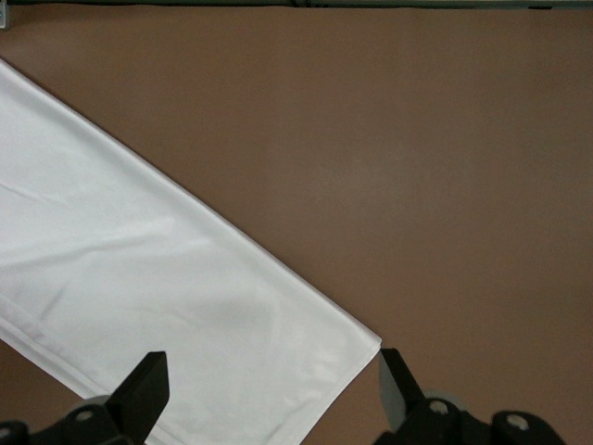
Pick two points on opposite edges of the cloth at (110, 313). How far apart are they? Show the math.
Physical size ≈ 36.4 cm
Endpoints: (61, 381), (195, 197)
Size in pixels = √((195 − 61)² + (381 − 197)²) = 228 px
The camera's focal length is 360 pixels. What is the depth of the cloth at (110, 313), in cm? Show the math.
Depth = focal length × physical size / size in pixels = 360 × 36.4 / 228 = 57.5 cm
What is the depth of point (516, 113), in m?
0.565
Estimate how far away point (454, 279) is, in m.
0.569
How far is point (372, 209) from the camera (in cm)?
56.7
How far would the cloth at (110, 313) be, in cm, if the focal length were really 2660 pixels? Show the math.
Depth = focal length × physical size / size in pixels = 2660 × 36.4 / 228 = 424.7 cm
